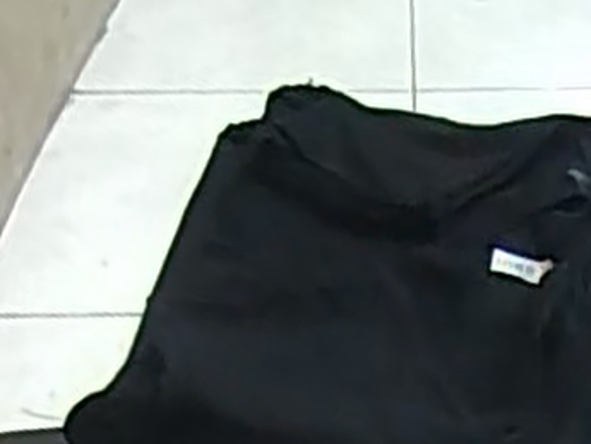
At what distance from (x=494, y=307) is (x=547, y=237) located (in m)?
0.088

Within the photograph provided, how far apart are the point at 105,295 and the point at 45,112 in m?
0.279

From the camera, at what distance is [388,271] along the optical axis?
0.994 metres

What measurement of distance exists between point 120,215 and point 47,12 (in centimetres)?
26.6

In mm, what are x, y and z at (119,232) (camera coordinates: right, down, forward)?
(-156, 9, 1140)

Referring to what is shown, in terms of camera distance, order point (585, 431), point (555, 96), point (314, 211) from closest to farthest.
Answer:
point (585, 431), point (314, 211), point (555, 96)

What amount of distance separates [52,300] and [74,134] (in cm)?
27.3

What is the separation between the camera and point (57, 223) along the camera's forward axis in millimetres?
1167

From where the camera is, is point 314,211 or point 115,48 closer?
point 314,211

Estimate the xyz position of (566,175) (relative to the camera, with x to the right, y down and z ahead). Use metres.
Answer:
(0.233, -0.039, 1.053)

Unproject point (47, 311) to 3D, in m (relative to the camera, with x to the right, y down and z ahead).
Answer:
(-0.206, 0.074, 1.074)

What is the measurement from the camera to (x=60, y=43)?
1.334 m

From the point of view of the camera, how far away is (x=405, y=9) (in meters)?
1.511

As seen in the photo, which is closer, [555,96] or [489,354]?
[489,354]

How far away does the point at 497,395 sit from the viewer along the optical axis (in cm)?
86.6

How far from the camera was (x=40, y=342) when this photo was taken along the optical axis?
105.0cm

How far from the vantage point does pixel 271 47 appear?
5.009 feet

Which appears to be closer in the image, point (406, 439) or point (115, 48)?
point (406, 439)

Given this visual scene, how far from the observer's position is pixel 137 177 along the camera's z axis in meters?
1.202

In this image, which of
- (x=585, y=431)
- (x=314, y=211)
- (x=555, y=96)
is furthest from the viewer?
(x=555, y=96)

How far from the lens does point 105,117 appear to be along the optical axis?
1325 millimetres

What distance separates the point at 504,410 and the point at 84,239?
18.03 inches

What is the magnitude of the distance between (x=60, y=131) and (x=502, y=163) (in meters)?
0.474
